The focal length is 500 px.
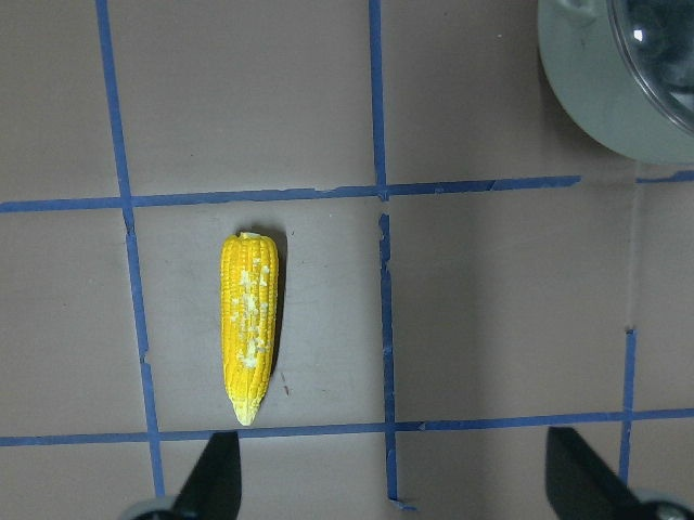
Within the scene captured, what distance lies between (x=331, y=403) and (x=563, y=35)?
385 mm

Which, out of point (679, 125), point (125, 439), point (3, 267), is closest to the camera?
point (679, 125)

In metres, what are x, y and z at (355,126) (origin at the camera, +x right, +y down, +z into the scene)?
(0.005, -0.124, 0.460)

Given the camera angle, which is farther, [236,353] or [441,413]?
[441,413]

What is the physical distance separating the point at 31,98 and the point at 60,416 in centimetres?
31.1

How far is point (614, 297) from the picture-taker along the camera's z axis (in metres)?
0.49

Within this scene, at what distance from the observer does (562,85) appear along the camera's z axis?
411mm

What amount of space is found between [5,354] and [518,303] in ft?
1.67

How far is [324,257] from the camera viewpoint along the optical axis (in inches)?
18.98

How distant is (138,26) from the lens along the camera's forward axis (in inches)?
17.48

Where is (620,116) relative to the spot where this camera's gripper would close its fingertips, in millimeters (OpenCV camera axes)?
(189, -166, 214)

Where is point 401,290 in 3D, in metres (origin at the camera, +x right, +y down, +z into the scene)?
(0.050, 0.028, 0.488)

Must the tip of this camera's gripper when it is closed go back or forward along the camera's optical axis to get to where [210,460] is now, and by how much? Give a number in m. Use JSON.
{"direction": "back", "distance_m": 0.033}

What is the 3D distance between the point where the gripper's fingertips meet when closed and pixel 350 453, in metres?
0.38

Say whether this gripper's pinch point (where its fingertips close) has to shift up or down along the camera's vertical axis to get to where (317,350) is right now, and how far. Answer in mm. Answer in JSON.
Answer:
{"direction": "down", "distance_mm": 30}

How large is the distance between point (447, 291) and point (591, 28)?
24.8cm

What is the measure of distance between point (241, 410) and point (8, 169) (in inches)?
12.28

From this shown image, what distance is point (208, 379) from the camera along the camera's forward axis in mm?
504

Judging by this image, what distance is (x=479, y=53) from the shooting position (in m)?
0.45

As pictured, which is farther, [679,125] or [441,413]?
[441,413]

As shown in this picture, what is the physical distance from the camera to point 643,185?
0.47m

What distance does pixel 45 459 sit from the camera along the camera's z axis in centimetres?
51.8

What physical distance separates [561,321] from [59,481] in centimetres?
53.9

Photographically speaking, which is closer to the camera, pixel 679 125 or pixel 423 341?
pixel 679 125

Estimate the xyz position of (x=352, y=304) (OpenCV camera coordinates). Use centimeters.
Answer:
(0.3, 4.2, 49.0)

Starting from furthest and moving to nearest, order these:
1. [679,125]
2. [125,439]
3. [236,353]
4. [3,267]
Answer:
[125,439] → [3,267] → [236,353] → [679,125]

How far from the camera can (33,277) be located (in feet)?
1.59
